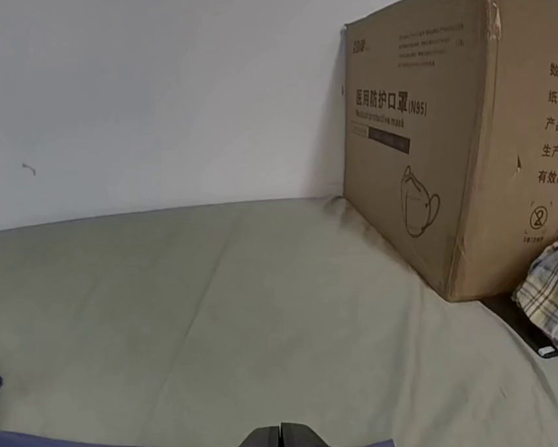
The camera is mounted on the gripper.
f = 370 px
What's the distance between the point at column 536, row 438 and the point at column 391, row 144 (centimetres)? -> 60.3cm.
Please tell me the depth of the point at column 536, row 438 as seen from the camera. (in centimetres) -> 27.6cm.
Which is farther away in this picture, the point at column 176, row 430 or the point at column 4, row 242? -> The point at column 4, row 242.
